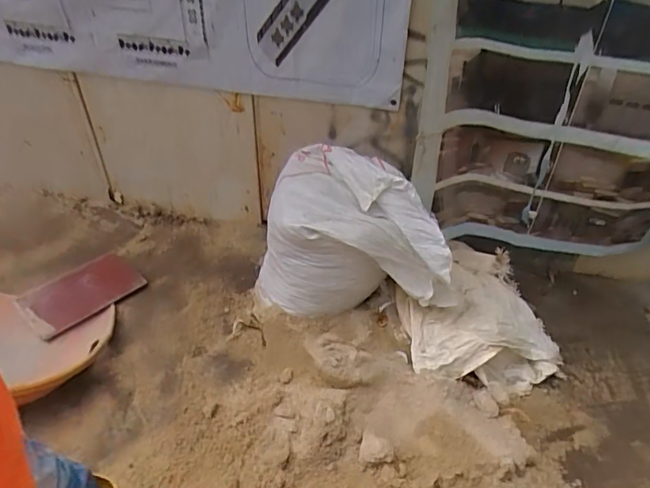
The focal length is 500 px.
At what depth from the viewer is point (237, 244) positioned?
60.01 inches

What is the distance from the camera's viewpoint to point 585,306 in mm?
1435

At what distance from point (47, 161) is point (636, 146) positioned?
5.433 ft

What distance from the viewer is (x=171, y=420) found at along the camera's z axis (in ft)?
3.805

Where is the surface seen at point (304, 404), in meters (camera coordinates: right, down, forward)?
(-0.045, 0.364, 1.128)

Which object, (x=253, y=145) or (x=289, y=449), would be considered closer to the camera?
(x=289, y=449)

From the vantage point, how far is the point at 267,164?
145.5 centimetres

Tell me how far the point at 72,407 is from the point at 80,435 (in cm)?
7.6

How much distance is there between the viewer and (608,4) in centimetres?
98.8

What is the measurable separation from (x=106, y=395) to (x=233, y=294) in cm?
39.8

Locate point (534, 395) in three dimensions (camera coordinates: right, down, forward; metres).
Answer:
(0.519, 0.374, 1.199)

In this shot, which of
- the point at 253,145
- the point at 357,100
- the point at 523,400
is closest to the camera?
the point at 523,400

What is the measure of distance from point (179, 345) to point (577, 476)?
3.303 ft

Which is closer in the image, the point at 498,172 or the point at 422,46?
the point at 422,46

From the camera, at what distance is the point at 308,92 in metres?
1.263

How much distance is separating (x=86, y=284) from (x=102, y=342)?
7.95 inches

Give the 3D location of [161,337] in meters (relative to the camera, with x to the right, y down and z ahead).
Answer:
(-0.425, 0.245, 1.323)

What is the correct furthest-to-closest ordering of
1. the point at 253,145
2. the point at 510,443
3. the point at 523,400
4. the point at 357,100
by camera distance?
the point at 253,145 → the point at 357,100 → the point at 523,400 → the point at 510,443

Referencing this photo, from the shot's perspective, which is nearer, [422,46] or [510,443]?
[510,443]

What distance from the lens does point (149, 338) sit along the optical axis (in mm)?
1319

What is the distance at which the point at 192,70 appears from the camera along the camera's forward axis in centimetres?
126.2

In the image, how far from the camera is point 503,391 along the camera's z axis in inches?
44.54

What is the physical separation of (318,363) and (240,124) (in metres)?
0.669
